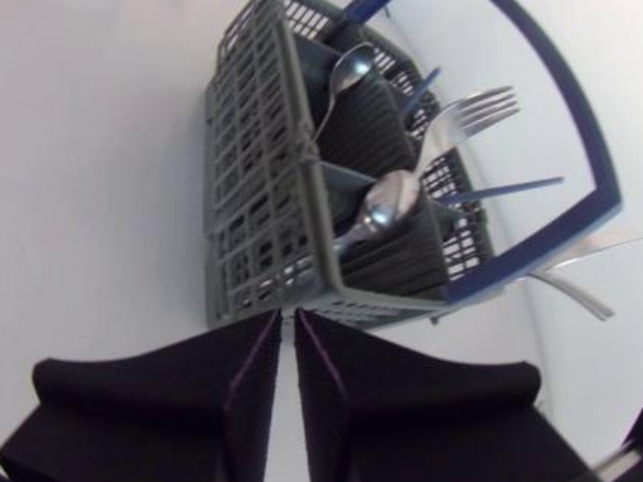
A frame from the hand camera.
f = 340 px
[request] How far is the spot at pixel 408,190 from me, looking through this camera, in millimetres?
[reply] 165
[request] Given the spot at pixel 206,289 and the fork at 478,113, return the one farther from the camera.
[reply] spot at pixel 206,289
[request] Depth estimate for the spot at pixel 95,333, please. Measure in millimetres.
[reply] 148
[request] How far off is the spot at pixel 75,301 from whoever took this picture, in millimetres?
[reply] 146
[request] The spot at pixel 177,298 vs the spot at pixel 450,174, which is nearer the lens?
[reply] spot at pixel 177,298
